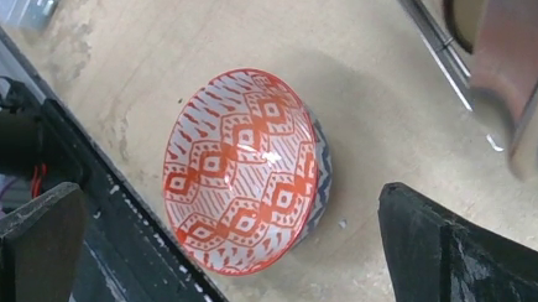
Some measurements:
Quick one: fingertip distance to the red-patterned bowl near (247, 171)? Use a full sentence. From the end effector fingertips to the red-patterned bowl near (247, 171) it is 20.8 cm.
